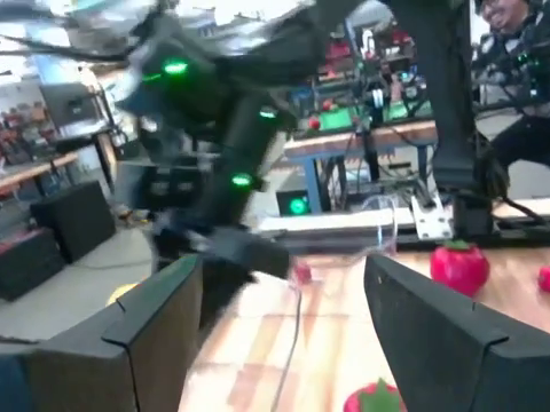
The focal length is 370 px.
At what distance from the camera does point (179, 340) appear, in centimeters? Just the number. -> 8.1
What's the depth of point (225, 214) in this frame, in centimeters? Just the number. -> 28.4
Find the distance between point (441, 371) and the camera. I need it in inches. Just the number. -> 2.9
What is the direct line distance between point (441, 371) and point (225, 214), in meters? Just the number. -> 0.224
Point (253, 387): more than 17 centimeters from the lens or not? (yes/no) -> Yes.
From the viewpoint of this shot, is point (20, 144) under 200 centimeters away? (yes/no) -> No.
